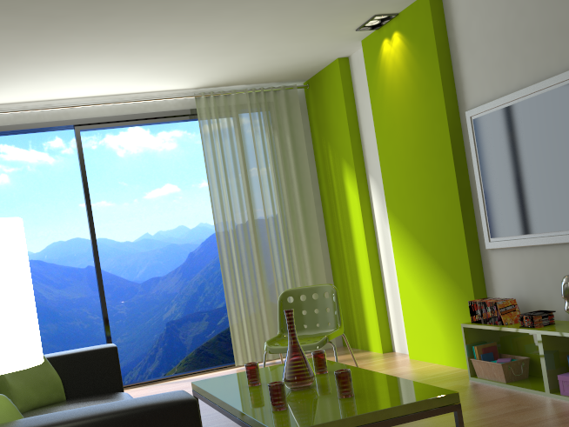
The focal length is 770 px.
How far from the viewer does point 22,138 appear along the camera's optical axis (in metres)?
12.7

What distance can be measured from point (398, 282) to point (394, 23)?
6.69 ft

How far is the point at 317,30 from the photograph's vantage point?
19.3 ft

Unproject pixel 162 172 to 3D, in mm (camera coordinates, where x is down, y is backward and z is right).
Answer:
(-701, -13300, -2105)

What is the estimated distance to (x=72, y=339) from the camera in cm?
1271

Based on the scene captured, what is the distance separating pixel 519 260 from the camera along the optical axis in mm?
4910

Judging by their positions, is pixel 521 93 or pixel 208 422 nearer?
pixel 521 93

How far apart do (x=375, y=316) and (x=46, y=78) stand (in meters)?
3.39

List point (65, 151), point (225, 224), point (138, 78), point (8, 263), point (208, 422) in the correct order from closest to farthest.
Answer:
point (8, 263), point (208, 422), point (138, 78), point (225, 224), point (65, 151)

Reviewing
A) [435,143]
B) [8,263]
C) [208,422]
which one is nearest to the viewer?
[8,263]

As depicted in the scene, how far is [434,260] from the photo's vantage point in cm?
571

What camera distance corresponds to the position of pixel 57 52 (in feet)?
17.7

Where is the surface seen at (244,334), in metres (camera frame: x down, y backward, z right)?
(1.13, -7.18, -0.37)

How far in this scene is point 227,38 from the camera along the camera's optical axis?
225 inches

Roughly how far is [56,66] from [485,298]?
3.50 m

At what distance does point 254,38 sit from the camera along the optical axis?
5839 mm

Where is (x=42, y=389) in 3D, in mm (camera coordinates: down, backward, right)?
(986, -4267, -1360)

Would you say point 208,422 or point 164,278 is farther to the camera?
point 164,278

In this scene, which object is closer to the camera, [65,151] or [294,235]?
[294,235]

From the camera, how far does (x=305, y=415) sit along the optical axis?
3205 mm

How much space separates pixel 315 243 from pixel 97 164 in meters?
6.72

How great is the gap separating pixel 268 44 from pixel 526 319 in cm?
292

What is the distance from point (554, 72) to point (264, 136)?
3.47 m
